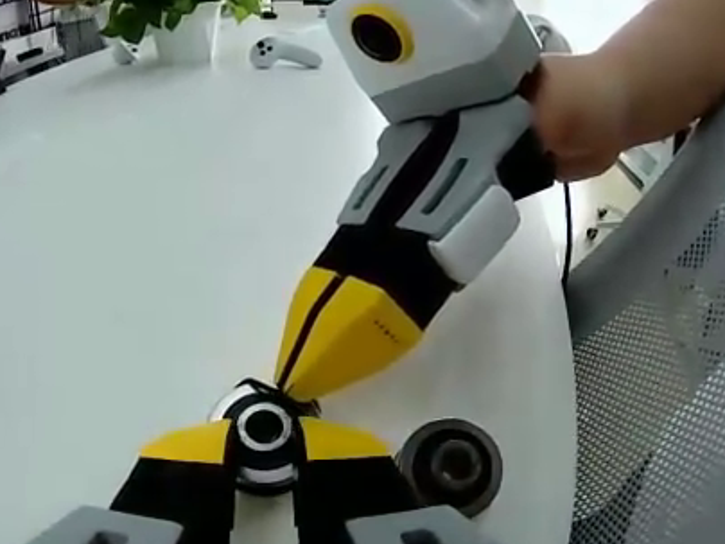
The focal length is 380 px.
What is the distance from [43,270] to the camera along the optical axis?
180 mm

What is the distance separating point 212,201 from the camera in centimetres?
25.6

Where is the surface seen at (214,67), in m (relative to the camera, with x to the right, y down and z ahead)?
(-0.262, -0.386, 0.599)

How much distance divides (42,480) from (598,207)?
2.618 m

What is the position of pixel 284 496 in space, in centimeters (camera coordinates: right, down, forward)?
(-2.5, 8.3, 12.1)

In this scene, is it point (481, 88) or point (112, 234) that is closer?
point (481, 88)

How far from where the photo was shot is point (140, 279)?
0.190 metres

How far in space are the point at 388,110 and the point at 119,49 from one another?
84.1cm

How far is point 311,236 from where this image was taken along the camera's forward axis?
0.781 ft

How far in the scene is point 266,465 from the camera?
0.114 metres

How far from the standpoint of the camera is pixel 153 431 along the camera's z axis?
0.421ft

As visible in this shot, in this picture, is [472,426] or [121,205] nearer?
[472,426]

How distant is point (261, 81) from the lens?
51.5cm

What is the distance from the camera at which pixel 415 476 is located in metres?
0.118

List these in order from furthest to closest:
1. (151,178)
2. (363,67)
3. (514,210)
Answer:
(151,178) → (363,67) → (514,210)

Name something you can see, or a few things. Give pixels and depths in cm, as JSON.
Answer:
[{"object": "small round silver metal wheel", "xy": [262, 424], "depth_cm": 12.4}]

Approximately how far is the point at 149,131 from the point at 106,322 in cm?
27.6

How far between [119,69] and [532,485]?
37.50 inches
